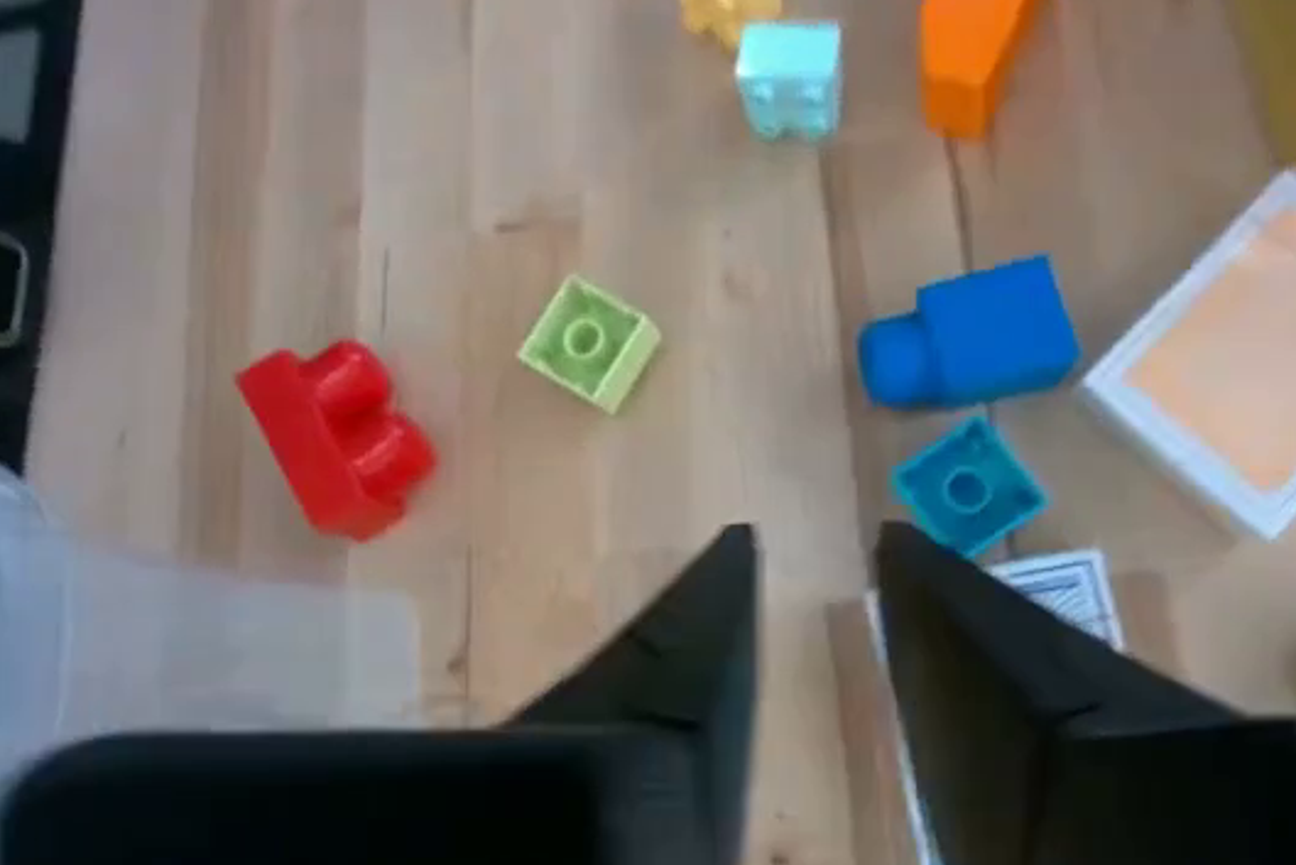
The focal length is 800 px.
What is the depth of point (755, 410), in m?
0.26
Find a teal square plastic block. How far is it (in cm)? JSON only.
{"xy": [790, 52], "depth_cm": 25.3}
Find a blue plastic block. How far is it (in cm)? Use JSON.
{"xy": [981, 349], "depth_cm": 22.4}
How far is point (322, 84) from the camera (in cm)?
32.2
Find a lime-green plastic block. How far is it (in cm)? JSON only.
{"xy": [594, 339], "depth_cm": 26.2}
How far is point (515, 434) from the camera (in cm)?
27.6
